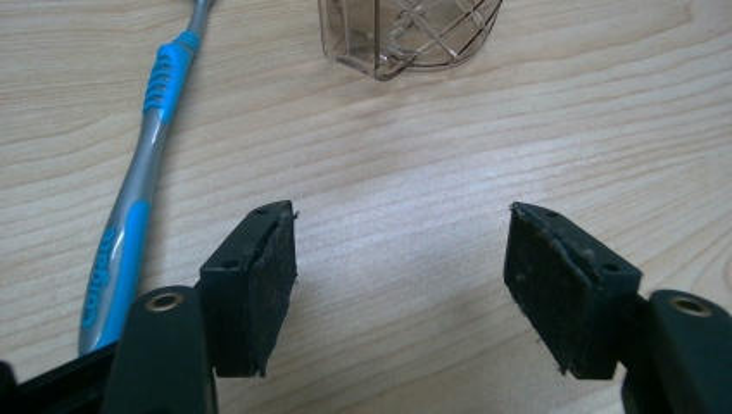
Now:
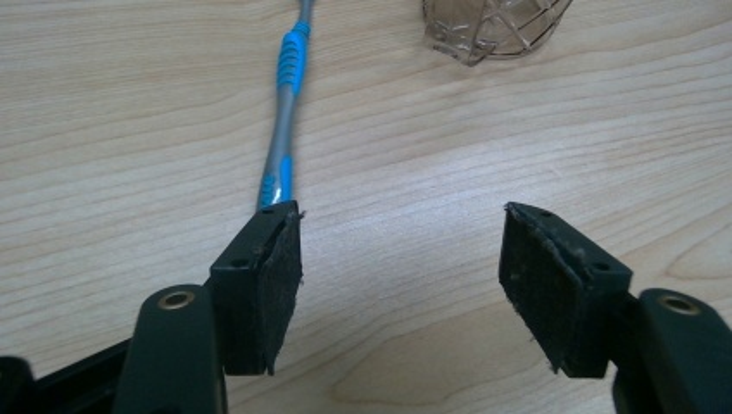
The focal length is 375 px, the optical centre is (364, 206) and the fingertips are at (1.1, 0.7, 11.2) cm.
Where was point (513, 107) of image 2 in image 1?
[438, 128]
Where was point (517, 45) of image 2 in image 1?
[442, 55]
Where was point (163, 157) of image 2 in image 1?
out of view
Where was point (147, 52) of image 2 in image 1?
out of view
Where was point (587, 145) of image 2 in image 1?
[524, 172]
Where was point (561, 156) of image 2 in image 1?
[493, 185]
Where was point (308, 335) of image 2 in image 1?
out of view
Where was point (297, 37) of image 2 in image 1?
[175, 50]
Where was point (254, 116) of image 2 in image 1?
[118, 148]
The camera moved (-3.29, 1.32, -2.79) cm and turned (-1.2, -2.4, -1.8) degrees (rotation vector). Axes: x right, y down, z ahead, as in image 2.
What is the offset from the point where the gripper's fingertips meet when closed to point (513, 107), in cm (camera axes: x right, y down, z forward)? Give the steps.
Same point in image 1: (438, 128)
Lens distortion: small
Without the rotation = (438, 128) rotated by (1.2, 2.4, 1.8) degrees = (457, 122)
Parallax in x = 457 - 513 = -56 px
Pixels from centre = 457 - 364 = 93 px
Depth = (focal length * move right - pixels from centre * move ahead) / parallax = (375 * (-3.29) - 93 * (-2.79)) / (-56) = (-1233.75 - (-259.47)) / (-56) = -974.28 / (-56) = 17.4 cm
Right of the camera = (x - centre x) * depth / focal length = (513 - 364) * 17.4 / 375 = 6.9 cm
Down from the camera = (y - centre y) * depth / focal length = (107 - 206) * 17.4 / 375 = -4.6 cm
Offset = (right, down, depth) - fingertips = (6.9, -4.6, 17.4) - (1.1, 0.7, 11.2) = (5.8, -5.3, 6.2) cm
If I closed now, would that point be between the fingertips? no
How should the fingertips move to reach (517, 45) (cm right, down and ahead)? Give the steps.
Same point in image 1: (442, 55)
Lens distortion: small
Without the rotation = (442, 55) rotated by (1.2, 2.4, 1.8) degrees = (464, 47)
Parallax in x = 464 - 517 = -53 px
Pixels from centre = 464 - 364 = 100 px
Depth = (focal length * move right - pixels from centre * move ahead) / parallax = (375 * (-3.29) - 100 * (-2.79)) / (-53) = (-1233.75 - (-279)) / (-53) = -954.75 / (-53) = 18.0 cm
Right of the camera ≈ 7.4 cm
Down from the camera ≈ -7.8 cm
Offset = (right, down, depth) - fingertips = (7.4, -7.8, 18.0) - (1.1, 0.7, 11.2) = (6.3, -8.5, 6.8) cm
If I closed now, would that point be between the fingertips? no
